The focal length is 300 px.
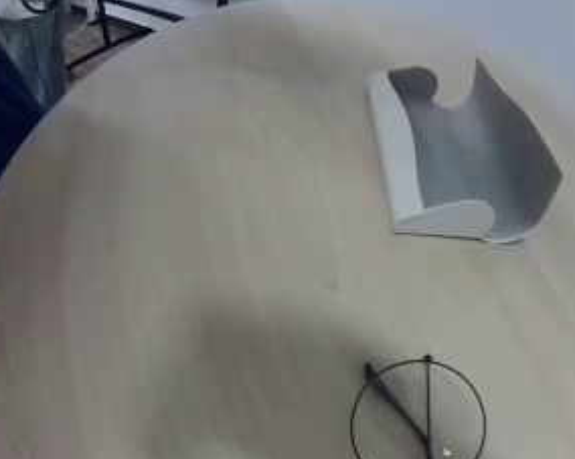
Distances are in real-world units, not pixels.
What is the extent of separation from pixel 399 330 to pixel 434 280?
3.9 centimetres

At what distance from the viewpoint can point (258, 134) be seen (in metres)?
0.229

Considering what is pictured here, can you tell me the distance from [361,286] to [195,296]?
80 mm

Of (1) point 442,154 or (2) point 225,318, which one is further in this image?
(1) point 442,154

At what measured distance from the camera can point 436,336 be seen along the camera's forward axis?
13.4cm

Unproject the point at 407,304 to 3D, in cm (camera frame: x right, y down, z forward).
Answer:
(5.9, 3.6, 14.6)

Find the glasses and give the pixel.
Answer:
(397, 397)

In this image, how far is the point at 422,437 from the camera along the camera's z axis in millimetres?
103

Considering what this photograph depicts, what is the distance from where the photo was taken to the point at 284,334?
5.48 inches

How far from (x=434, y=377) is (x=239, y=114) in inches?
8.65

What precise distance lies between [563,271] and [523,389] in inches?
4.29

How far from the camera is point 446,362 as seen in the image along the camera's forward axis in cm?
12.4

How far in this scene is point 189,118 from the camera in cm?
24.3

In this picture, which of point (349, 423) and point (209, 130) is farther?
point (209, 130)

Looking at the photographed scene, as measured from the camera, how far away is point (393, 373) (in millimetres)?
124

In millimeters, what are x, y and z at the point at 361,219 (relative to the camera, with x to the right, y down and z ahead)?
(41, -7, 181)

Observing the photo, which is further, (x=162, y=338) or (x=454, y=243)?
(x=454, y=243)

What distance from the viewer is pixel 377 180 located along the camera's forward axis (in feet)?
0.664
